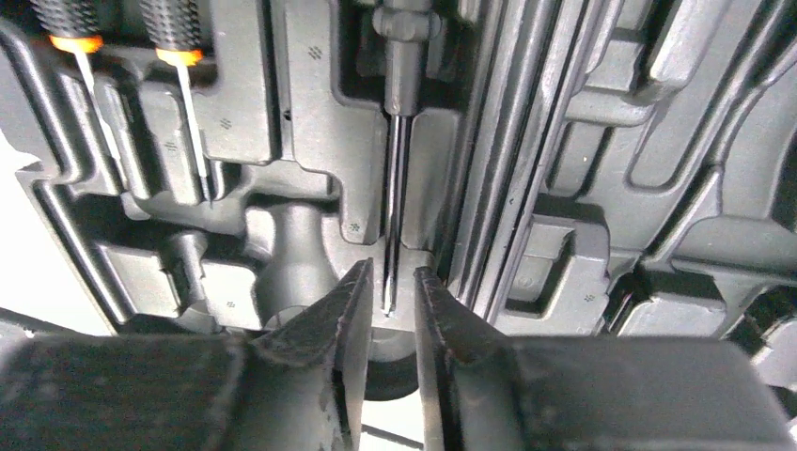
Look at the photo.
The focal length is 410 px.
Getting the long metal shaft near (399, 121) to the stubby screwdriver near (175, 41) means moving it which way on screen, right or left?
left
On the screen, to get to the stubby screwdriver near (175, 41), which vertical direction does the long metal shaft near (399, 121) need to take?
up
